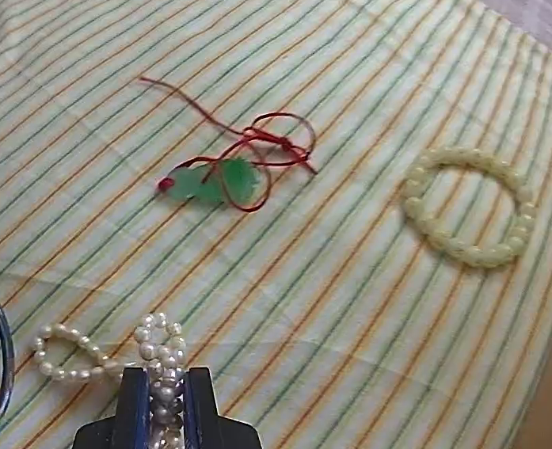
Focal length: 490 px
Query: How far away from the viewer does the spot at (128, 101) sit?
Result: Its depth is about 182mm.
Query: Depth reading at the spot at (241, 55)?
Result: The spot at (241, 55) sits about 204mm away.
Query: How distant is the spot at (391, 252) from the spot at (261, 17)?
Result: Straight line: 130mm.
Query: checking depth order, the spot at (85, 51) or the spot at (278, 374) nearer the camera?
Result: That's the spot at (278, 374).
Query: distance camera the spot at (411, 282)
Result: 163mm or so.
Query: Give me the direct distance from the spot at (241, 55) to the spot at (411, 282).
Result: Close to 118mm.
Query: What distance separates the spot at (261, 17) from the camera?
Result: Roughly 222mm from the viewpoint.
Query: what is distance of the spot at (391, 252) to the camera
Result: Estimated at 167mm.
